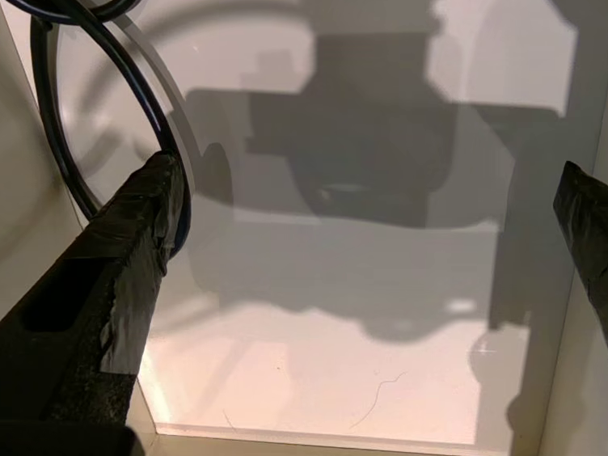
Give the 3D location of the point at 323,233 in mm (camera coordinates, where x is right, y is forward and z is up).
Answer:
(8, 199, -2)

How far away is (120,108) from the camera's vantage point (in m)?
0.186

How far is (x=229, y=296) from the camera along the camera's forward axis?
0.223 m

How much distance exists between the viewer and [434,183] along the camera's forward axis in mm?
180

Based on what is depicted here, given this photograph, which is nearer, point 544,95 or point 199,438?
point 544,95

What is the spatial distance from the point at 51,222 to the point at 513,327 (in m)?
0.183

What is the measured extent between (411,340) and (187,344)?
10.1 cm

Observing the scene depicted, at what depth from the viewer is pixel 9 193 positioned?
0.597 ft

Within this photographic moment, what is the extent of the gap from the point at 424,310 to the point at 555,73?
0.334ft

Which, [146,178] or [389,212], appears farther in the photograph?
[389,212]

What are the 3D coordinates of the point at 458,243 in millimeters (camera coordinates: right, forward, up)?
(58, 191, -6)

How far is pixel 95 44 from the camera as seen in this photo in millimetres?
176

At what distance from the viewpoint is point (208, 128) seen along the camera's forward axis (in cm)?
18.4

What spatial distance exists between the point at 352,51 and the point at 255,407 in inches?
6.75

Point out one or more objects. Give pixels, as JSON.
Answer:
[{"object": "cable", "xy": [71, 12]}]

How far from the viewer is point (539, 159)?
16.8cm

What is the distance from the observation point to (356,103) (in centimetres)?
17.0
